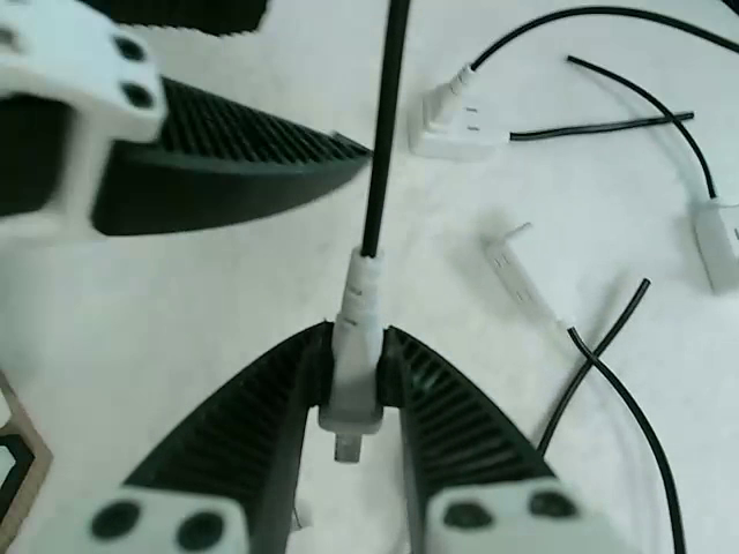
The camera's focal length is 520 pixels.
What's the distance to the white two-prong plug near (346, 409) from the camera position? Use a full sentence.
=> The estimated depth of the white two-prong plug near (346, 409) from the camera is 129 mm.
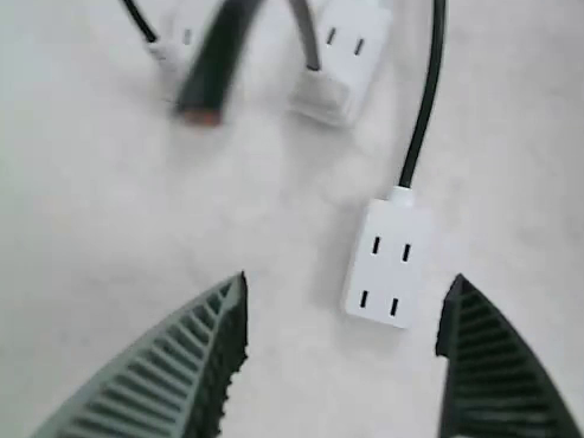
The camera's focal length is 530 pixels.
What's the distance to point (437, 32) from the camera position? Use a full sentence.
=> The estimated depth of point (437, 32) from the camera is 212 mm.
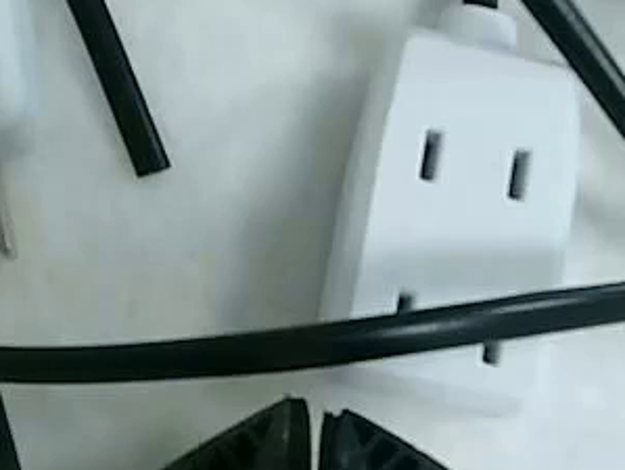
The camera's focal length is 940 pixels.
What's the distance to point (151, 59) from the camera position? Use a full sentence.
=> The estimated depth of point (151, 59) from the camera is 144 mm.
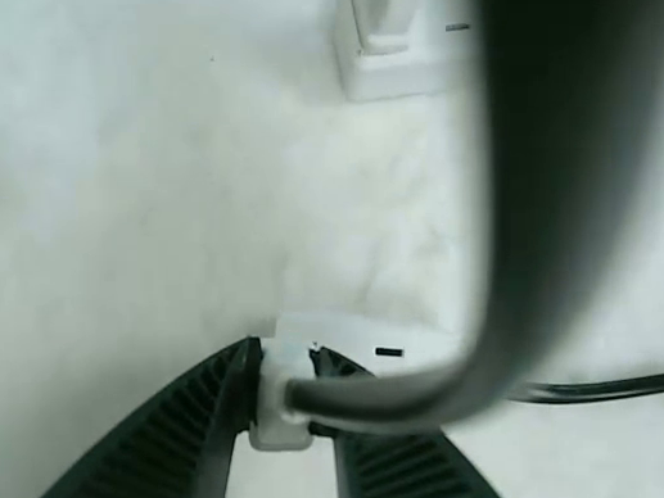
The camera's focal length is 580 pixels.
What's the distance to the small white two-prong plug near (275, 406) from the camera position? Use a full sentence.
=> The estimated depth of the small white two-prong plug near (275, 406) from the camera is 127 mm.
